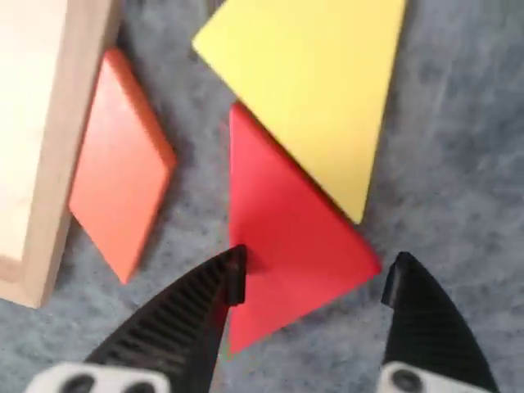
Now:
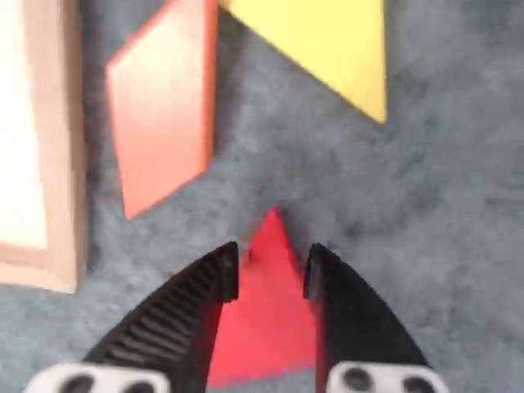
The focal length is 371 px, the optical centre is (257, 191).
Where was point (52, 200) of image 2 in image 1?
[37, 225]
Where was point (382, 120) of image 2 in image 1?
[358, 221]
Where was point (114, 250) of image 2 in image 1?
[85, 276]
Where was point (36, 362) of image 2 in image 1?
out of view
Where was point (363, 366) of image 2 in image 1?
on the gripper
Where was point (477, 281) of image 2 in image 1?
hidden
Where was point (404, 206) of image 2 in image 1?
[363, 290]
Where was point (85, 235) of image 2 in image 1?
[61, 259]
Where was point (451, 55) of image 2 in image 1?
[430, 179]
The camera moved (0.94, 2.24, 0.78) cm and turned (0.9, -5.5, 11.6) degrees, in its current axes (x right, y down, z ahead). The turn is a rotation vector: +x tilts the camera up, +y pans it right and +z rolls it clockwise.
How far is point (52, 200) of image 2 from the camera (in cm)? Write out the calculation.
Same point in image 1: (37, 225)
Lens distortion: small
Without the rotation = (37, 225) rotated by (-0.9, 5.5, -11.6) degrees = (93, 267)
Parallax in y = 267 - 200 = 67 px
Pixels from centre = 267 - 191 = 76 px
Depth = (focal length * move down - pixels from centre * move ahead) / parallax = (371 * 2.24 - 76 * 0.78) / 67 = (831.04 - 59.28) / 67 = 771.76 / 67 = 11.5 cm
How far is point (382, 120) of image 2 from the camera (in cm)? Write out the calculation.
Same point in image 1: (358, 221)
Lens distortion: small
Without the rotation = (358, 221) rotated by (-0.9, 5.5, -11.6) degrees = (402, 203)
Parallax in y = 203 - 120 = 83 px
Pixels from centre = 203 - 191 = 12 px
Depth = (focal length * move down - pixels from centre * move ahead) / parallax = (371 * 2.24 - 12 * 0.78) / 83 = (831.04 - 9.36) / 83 = 821.68 / 83 = 9.9 cm
